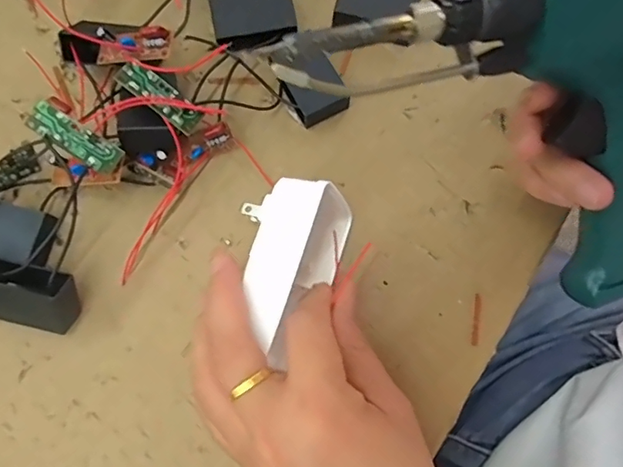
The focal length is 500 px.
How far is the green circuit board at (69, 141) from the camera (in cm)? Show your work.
Endpoints: (29, 113), (117, 167)
True span ~ 5.0 cm
Span in pixels = sqrt((117 - 29)**2 + (167 - 113)**2) = 103 px
Distance from the camera = focal length * true span / span in pixels = 500 * 5.0 / 103 = 24.3 cm
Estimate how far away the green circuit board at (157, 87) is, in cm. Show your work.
Endpoints: (121, 67), (197, 124)
True span ~ 4.8 cm
Span in pixels = sqrt((197 - 121)**2 + (124 - 67)**2) = 95 px
Distance from the camera = focal length * true span / span in pixels = 500 * 4.8 / 95 = 25.3 cm
